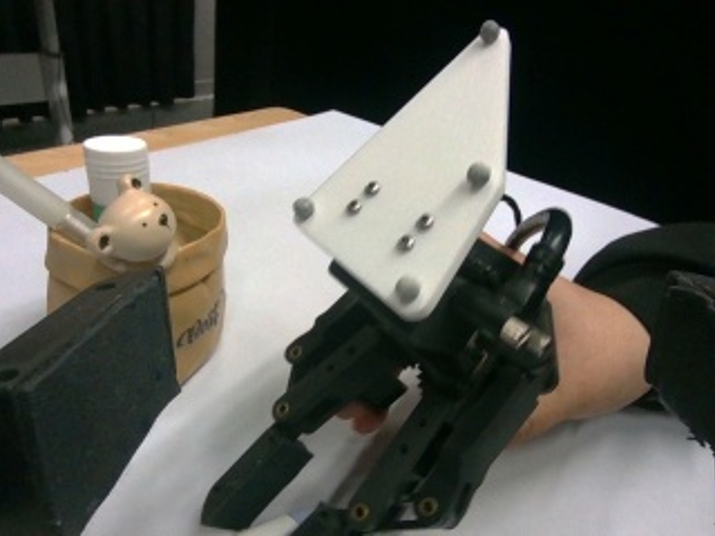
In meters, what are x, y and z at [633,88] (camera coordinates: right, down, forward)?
(0.584, -0.380, 1.011)

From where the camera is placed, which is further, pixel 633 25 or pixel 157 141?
pixel 633 25

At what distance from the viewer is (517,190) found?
554 millimetres

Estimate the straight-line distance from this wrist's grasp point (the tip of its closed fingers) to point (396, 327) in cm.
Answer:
5.5

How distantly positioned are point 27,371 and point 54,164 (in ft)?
1.614

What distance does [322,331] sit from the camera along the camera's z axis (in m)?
0.194

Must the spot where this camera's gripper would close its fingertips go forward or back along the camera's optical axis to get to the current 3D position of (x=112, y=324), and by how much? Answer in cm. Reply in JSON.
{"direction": "back", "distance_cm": 4.3}

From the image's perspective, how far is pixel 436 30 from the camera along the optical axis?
121.2 cm

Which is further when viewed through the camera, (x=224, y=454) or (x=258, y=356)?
(x=258, y=356)

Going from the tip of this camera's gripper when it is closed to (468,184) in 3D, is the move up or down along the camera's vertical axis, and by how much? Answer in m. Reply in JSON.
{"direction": "up", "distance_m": 0.030}

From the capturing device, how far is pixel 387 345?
180 millimetres

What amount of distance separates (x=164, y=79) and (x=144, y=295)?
8.891 ft

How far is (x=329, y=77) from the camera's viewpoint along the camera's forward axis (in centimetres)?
142.8

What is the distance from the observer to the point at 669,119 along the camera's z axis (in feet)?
3.254

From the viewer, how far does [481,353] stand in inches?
6.16

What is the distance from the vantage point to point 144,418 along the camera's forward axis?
0.260 feet

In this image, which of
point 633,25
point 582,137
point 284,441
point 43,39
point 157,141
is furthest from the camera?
point 43,39

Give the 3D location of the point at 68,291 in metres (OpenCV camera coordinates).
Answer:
(-0.118, 0.010, 0.199)

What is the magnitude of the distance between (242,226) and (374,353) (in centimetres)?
23.5

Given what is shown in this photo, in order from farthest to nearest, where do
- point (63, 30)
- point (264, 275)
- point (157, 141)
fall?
point (63, 30), point (157, 141), point (264, 275)

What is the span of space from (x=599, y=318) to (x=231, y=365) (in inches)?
7.13

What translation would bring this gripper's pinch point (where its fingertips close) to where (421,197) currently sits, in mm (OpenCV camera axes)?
(6, -27, 19)

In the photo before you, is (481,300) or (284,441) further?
(284,441)

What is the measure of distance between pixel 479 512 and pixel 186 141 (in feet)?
1.647

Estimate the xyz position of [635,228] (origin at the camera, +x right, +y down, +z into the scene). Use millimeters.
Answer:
(299, -42, 515)

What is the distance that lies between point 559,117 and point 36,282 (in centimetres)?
111.4

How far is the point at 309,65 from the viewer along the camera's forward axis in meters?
1.448
